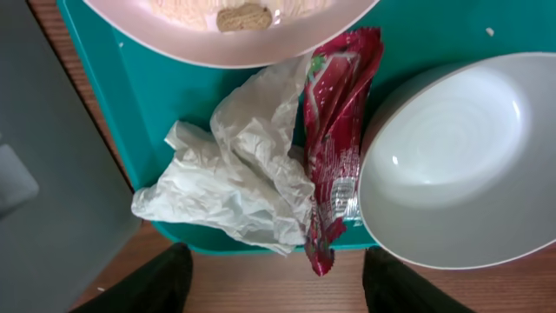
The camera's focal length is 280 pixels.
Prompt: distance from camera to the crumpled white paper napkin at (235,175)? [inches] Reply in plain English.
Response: In this image, the depth of the crumpled white paper napkin at (235,175) is roughly 6.3 inches.

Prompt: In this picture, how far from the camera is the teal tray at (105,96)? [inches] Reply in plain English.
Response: The teal tray at (105,96) has a depth from the camera of 6.5 inches.

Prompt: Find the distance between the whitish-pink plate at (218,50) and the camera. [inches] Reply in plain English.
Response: The range from the camera to the whitish-pink plate at (218,50) is 5.9 inches.

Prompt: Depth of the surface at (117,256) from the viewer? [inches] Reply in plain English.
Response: The surface at (117,256) has a depth from the camera of 10.0 inches.

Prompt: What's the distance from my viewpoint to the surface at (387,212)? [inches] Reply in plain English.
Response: In this image, the depth of the surface at (387,212) is roughly 7.0 inches.

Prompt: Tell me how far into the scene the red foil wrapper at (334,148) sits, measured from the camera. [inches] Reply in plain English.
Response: In this image, the depth of the red foil wrapper at (334,148) is roughly 6.7 inches.

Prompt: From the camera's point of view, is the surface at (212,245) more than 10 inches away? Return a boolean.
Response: False

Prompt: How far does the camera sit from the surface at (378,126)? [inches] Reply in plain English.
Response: The surface at (378,126) appears at a camera distance of 5.4 inches.

